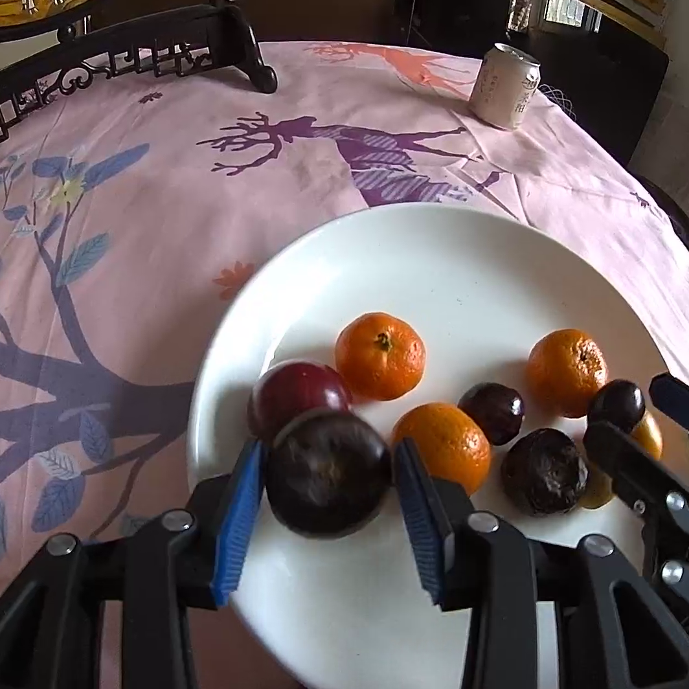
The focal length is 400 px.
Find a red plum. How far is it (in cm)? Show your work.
Position in the image: (299, 391)
Edge pixels: (247, 414), (339, 375)
Size in pixels = √((339 − 247)² + (414 − 375)²) = 100 px
Actual size ≈ 3.7 cm
Depth = focal length × actual size / size in pixels = 400 × 3.7 / 100 = 14.8 cm
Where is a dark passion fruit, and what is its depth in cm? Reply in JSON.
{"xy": [328, 475], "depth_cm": 10.6}
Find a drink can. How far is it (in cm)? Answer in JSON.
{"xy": [506, 87], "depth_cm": 31.7}
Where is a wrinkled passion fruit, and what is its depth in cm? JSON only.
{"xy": [545, 472], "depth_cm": 14.4}
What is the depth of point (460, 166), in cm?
28.8
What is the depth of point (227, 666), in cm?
11.6
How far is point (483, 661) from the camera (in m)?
0.040
